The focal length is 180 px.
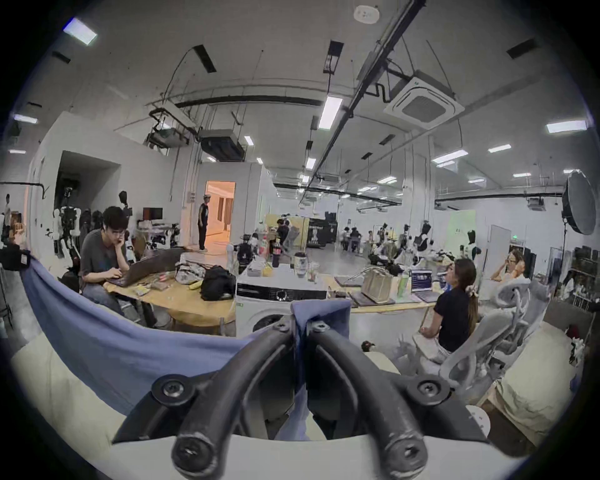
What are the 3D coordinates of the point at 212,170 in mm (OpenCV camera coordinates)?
(-3067, -2449, 5465)

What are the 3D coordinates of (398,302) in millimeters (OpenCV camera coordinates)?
(740, 470, 1156)

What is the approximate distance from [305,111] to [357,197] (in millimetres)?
4228

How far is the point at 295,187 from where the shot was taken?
7.89m

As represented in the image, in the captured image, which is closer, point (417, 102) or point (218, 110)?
point (417, 102)

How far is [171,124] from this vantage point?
3.49 metres

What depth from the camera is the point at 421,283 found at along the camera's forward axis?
1.37 metres

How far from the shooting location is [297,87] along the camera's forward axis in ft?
9.23

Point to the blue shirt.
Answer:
(112, 345)

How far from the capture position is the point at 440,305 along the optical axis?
0.89 m

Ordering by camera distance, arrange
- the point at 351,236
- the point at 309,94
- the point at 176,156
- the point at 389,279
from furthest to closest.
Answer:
1. the point at 351,236
2. the point at 176,156
3. the point at 309,94
4. the point at 389,279

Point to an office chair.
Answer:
[487,341]

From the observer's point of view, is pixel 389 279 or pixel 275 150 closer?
pixel 389 279

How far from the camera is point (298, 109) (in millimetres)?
5035

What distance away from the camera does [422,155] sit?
500.3 centimetres

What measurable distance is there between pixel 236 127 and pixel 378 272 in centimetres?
732.4

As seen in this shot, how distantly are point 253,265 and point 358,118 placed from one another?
20.844 ft

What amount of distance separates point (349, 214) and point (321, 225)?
4.594 ft

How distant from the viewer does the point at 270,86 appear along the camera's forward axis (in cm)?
278.5
